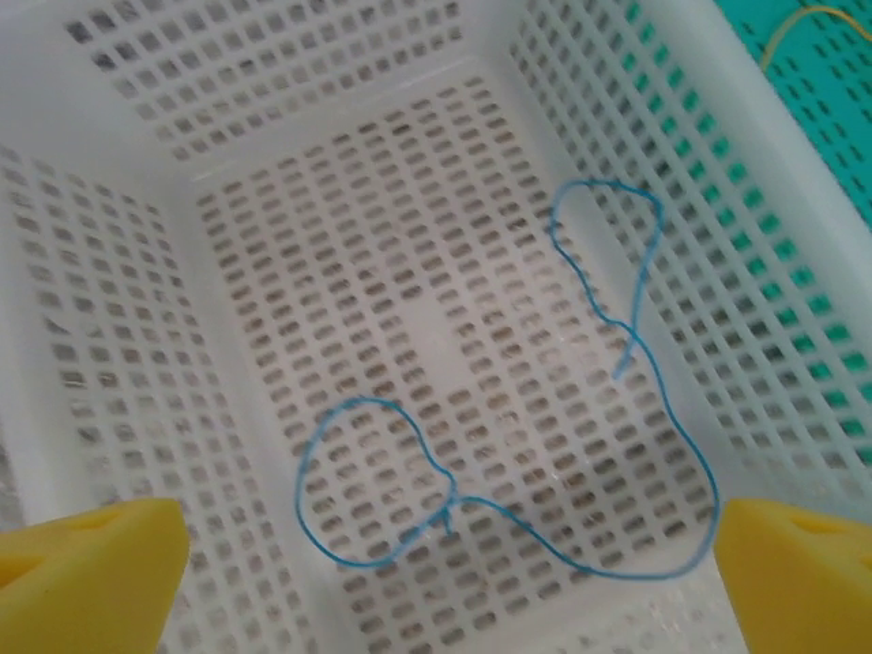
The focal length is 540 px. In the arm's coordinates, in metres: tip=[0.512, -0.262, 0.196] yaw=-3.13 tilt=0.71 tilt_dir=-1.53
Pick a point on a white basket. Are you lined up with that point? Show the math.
White basket: pixel (82, 273)
Spot straight below the gripper: (459, 493)
Offset right in the picture ≈ -0.144 m
Offset up in the picture ≈ 0.083 m
Picture right, in the arm's axes = (cos(yaw), sin(yaw)) = (cos(-3.13), sin(-3.13)) = (-1.000, -0.012)
Picture up, in the arm's axes = (-sin(yaw), cos(yaw)) = (0.012, -1.000)
Move = offset right · picture right + offset up · picture up = -0.144 · (-1.000, -0.012) + 0.083 · (0.012, -1.000) = (0.145, -0.081) m
Target = tip + move = (0.512, -0.262) + (0.145, -0.081) = (0.657, -0.343) m
Distance to move = √(0.145² + (-0.081)²) = 0.166 m
Lined up (within 0.02 m)? 0.166 ≥ 0.02, so no
